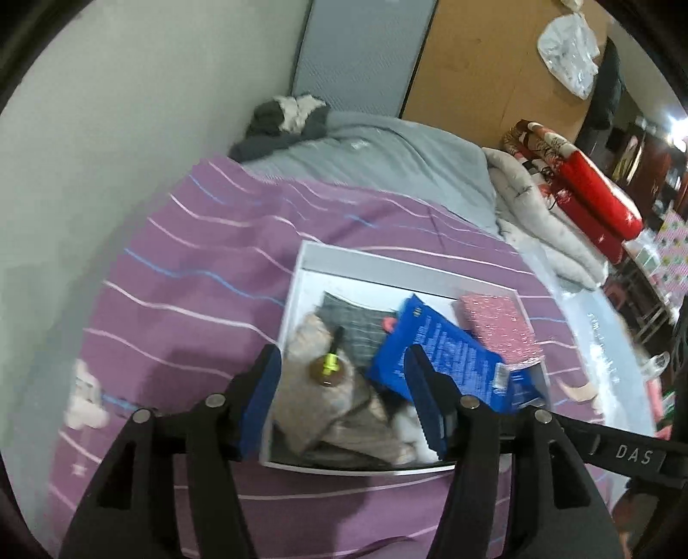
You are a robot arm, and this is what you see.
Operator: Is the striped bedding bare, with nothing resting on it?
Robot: No, a box is on it.
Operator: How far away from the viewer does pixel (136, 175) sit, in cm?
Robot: 28.9
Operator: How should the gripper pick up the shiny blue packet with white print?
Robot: Pinch it gently by an edge so the soft packaging doesn't get crushed or torn.
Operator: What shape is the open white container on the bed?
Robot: It is rectangular, with low straight sides.
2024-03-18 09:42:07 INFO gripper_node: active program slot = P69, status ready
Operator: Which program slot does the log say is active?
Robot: The active program slot is P69.
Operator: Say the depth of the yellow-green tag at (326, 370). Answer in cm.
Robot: 16.0
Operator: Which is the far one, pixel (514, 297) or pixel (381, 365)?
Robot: pixel (514, 297)
